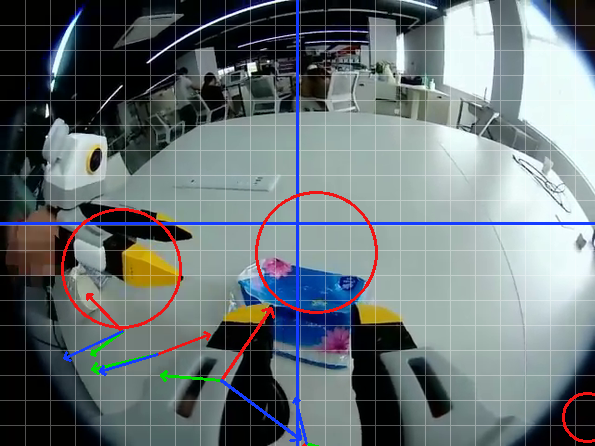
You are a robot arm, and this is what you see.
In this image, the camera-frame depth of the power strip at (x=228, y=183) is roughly 41.4 cm.
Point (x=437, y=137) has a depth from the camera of 55.4 cm.
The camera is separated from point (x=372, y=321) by 7.9 cm.
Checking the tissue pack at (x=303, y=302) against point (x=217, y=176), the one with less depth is the tissue pack at (x=303, y=302).
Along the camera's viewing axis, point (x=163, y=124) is 218.4 cm out.
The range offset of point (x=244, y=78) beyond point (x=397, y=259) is 248.9 cm.
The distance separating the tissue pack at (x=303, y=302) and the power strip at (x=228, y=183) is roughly 32.8 cm.
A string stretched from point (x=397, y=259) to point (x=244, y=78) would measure 376.1 cm.
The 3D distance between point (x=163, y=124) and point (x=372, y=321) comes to 343.2 cm.
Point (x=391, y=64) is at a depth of 226.8 cm.
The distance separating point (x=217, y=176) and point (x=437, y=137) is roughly 72.6 cm.
